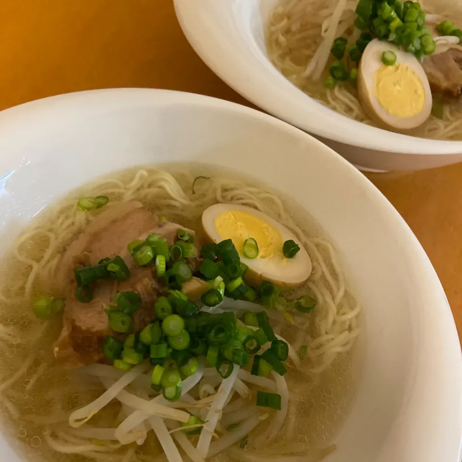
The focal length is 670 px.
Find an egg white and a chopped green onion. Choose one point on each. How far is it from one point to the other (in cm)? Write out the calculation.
Egg white: at (266, 265), depth ~ 29.5 cm
Chopped green onion: at (91, 274), depth ~ 27.2 cm
Offset in the image plane ~ 7.3 cm
Depth offset = 29.5 - 27.2 = 2.3 cm
Distance = sqrt(offset in the image plane**2 + depth offset**2) = sqrt(7.3**2 + 2.3**2) = 7.7 cm
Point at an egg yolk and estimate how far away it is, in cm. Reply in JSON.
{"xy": [248, 230], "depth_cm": 30.6}
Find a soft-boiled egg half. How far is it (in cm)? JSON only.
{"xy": [265, 242], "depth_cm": 30.5}
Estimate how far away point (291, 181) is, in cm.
31.2
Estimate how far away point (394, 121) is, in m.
0.36
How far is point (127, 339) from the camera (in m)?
0.26
